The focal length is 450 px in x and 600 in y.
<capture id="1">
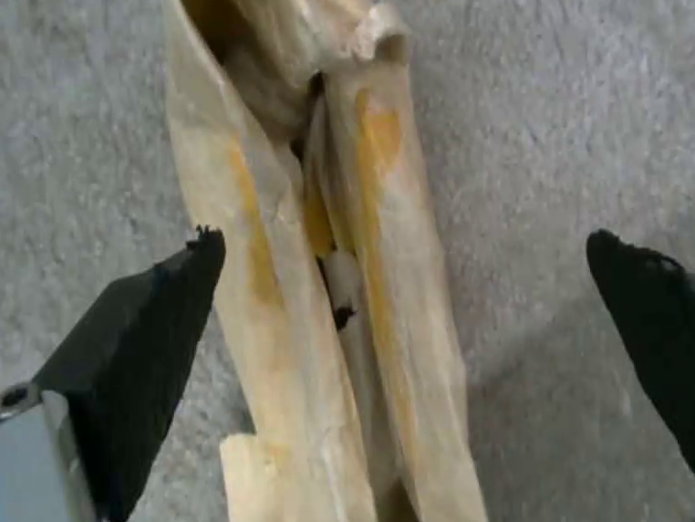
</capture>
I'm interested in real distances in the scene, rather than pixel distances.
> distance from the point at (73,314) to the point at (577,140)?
About 19.0 centimeters, straight-line.
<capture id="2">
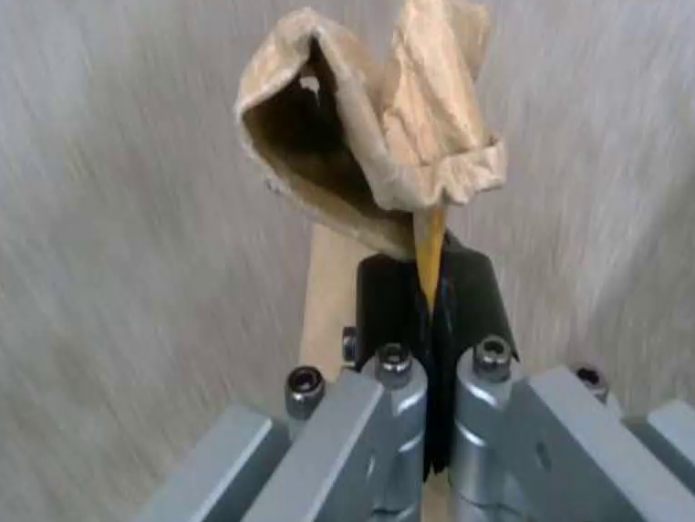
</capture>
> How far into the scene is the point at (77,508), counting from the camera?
Approximately 20.8 centimeters.
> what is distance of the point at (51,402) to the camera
Estimated at 20.7 centimeters.
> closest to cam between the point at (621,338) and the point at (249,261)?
It looks like the point at (249,261) is nearer.
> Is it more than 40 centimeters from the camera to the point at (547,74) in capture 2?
no
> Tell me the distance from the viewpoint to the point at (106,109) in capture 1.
14.7 centimeters from the camera.
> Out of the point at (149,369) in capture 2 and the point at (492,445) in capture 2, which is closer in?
The nearer one is the point at (492,445) in capture 2.
